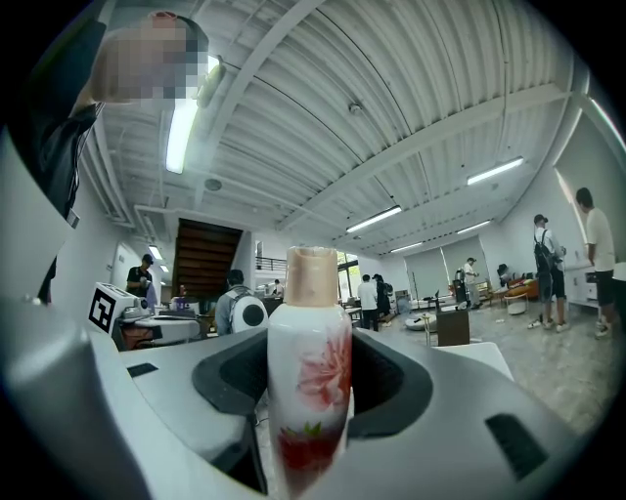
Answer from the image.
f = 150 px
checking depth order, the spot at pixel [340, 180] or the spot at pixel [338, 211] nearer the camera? the spot at pixel [340, 180]
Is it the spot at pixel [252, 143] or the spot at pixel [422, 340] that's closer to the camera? the spot at pixel [252, 143]
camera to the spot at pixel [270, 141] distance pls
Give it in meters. 1.39 metres
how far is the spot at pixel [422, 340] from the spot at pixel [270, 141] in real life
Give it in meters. 4.43 metres
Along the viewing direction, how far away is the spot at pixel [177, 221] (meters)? 2.03 metres
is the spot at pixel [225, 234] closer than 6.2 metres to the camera yes
